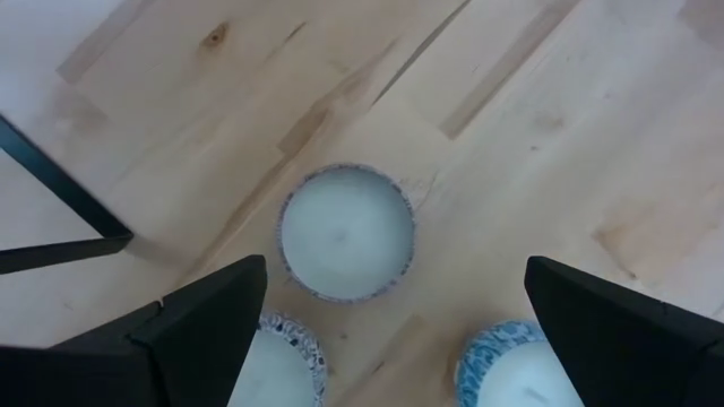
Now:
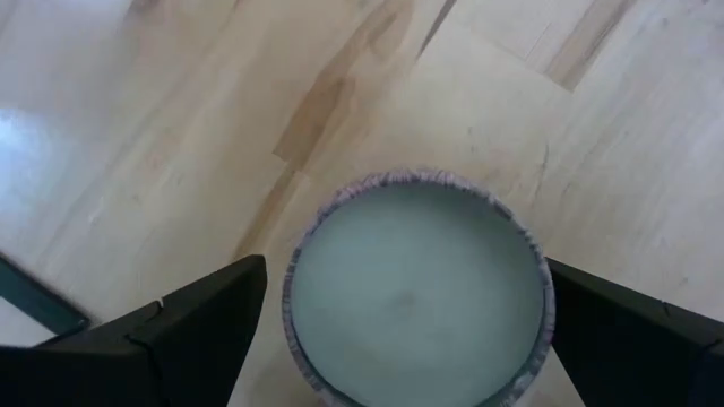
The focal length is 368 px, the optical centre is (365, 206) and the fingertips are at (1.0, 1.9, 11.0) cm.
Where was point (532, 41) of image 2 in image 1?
[435, 109]
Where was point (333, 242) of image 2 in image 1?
[309, 197]
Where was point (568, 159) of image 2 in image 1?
[447, 177]
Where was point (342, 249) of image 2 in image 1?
[313, 201]
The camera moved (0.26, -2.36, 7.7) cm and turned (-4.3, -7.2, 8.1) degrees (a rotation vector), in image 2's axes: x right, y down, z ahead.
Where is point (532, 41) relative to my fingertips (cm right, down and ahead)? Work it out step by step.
Match in image 1: (435, 109)
Lens distortion: small
Without the rotation = (435, 109) rotated by (4.3, 7.2, -8.1) degrees = (469, 62)
Parallax in x = 469 - 532 = -63 px
Pixels from centre = 469 - 365 = 104 px
Depth = (focal length * move right - pixels from centre * move ahead) / parallax = (368 * 0.26 - 104 * 7.7) / (-63) = (95.68 - 800.8) / (-63) = -705.12 / (-63) = 11.2 cm
Right of the camera = (x - centre x) * depth / focal length = (532 - 365) * 11.2 / 368 = 5.1 cm
Down from the camera = (y - centre y) * depth / focal length = (41 - 206) * 11.2 / 368 = -5.0 cm
From the fingertips = (right, down, depth) - fingertips = (5.1, -5.0, 11.2) - (1.0, 1.9, 11.0) = (4.1, -6.9, 0.2) cm
If I closed now, would that point be between the fingertips? no
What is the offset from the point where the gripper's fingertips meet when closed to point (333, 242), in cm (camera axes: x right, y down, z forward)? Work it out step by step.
Match in image 1: (309, 197)
Lens distortion: small
Without the rotation = (309, 197) rotated by (4.3, 7.2, -8.1) degrees = (353, 174)
Parallax in y = 174 - 242 = -68 px
Pixels from centre = 174 - 206 = -32 px
Depth = (focal length * move down - pixels from centre * move ahead) / parallax = (368 * (-2.36) - (-32) * 7.7) / (-68) = (-868.48 - (-246.4)) / (-68) = -622.08 / (-68) = 9.1 cm
Right of the camera = (x - centre x) * depth / focal length = (333 - 365) * 9.1 / 368 = -0.8 cm
Down from the camera = (y - centre y) * depth / focal length = (242 - 206) * 9.1 / 368 = 0.9 cm
From the fingertips = (right, down, depth) - fingertips = (-0.8, 0.9, 9.1) - (1.0, 1.9, 11.0) = (-1.8, -1.0, -1.9) cm
If I closed now, would that point be between the fingertips? maybe
